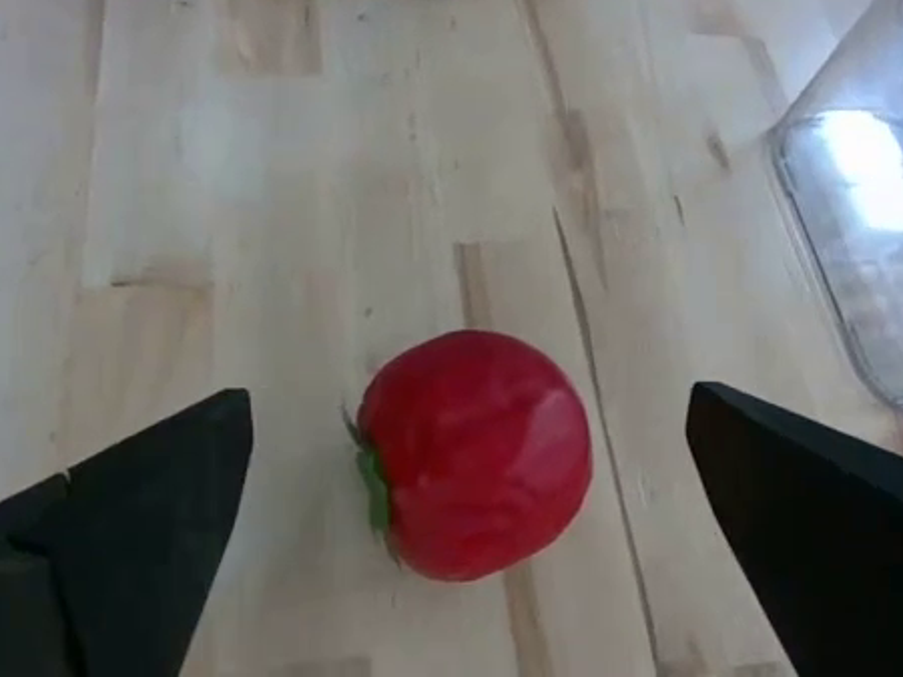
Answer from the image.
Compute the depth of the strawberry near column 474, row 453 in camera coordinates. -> From where the picture was taken, the strawberry near column 474, row 453 is about 156 mm away.
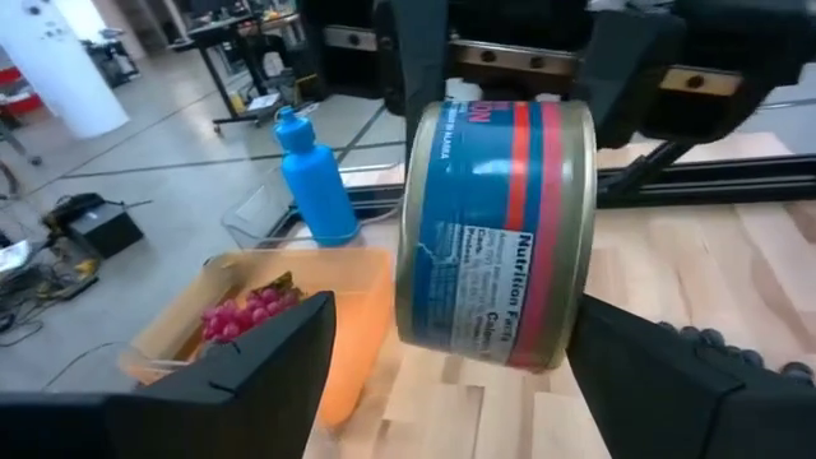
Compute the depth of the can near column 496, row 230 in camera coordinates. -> From where the picture was taken, the can near column 496, row 230 is about 98 mm away.
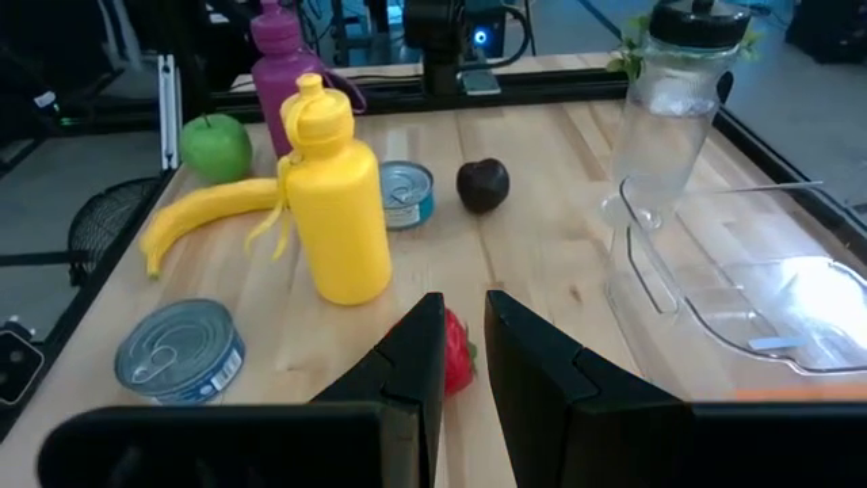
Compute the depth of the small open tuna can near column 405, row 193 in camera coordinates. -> From where the picture was taken, the small open tuna can near column 405, row 193 is about 466 mm away.
